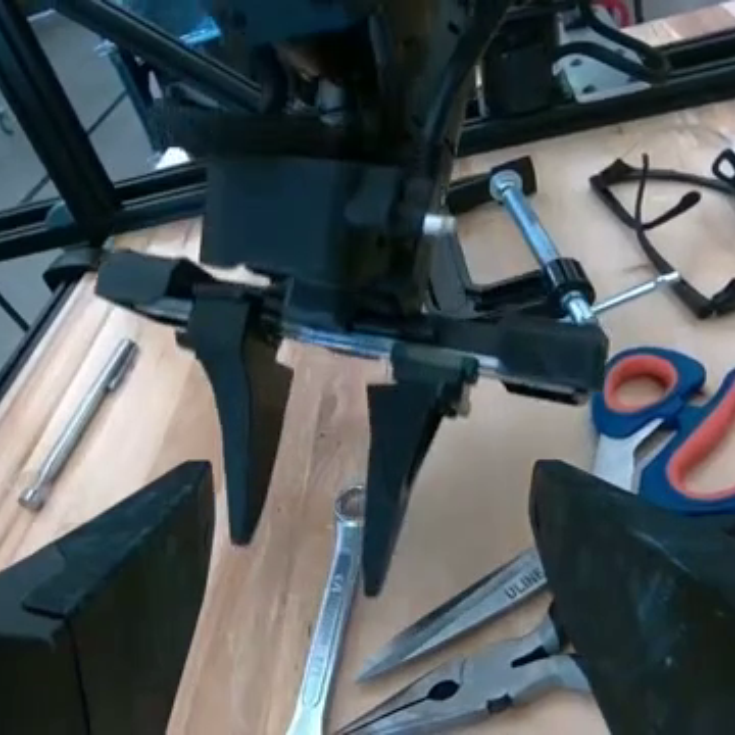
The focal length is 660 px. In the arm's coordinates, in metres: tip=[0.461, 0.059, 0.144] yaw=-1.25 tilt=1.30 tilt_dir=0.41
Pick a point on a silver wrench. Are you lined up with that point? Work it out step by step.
Silver wrench: at (348, 507)
Going straight down, the gripper lands: below the image
Error right in the image ≈ -0.038 m
Error up in the image ≈ 0.117 m
Image right, in the arm's axes = (cos(yaw), sin(yaw)) = (cos(-1.25), sin(-1.25)) = (0.315, -0.949)
Image up, in the arm's axes = (-sin(yaw), cos(yaw)) = (0.949, 0.315)
Move = error right × image right + error up × image up = -0.038 × (0.315, -0.949) + 0.117 × (0.949, 0.315) = (0.099, 0.073) m
Target = tip + move = (0.461, 0.059) + (0.099, 0.073) = (0.560, 0.132) m
Length of the move = √(0.099² + 0.073²) = 0.123 m
Lined up (within 0.02 m)? 0.123 ≥ 0.02, so no
